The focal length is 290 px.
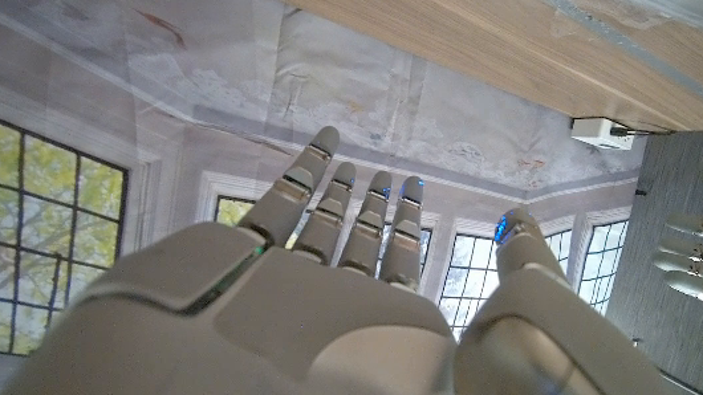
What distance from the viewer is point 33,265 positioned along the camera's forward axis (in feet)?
1.423

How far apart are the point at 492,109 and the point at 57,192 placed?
0.750m

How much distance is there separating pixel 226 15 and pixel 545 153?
0.747 metres

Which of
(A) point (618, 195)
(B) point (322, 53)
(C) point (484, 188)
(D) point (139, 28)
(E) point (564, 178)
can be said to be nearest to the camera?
(D) point (139, 28)

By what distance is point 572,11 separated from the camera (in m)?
0.318

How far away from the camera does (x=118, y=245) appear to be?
0.453m

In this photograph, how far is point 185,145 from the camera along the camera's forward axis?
17.77 inches

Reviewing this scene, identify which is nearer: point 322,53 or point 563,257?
point 322,53

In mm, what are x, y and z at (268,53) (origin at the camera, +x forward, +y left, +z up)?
(469, 127, 207)

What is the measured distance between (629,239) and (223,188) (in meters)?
1.213

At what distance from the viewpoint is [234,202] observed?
483 millimetres

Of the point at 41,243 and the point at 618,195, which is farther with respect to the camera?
the point at 618,195

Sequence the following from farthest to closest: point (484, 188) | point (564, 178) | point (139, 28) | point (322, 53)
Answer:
point (564, 178), point (484, 188), point (322, 53), point (139, 28)

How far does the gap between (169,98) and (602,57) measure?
2.058ft

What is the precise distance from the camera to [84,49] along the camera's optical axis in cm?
40.1

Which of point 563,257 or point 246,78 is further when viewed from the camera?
point 563,257

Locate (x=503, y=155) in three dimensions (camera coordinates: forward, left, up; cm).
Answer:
(65.3, -35.1, 8.9)

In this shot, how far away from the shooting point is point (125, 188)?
44.1 centimetres

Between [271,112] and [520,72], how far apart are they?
0.449 meters

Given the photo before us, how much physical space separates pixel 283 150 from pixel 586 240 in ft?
2.997

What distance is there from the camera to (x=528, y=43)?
16.19 inches

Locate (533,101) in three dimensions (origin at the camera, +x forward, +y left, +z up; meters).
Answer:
(0.665, -0.432, 0.210)

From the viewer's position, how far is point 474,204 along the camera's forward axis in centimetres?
63.3
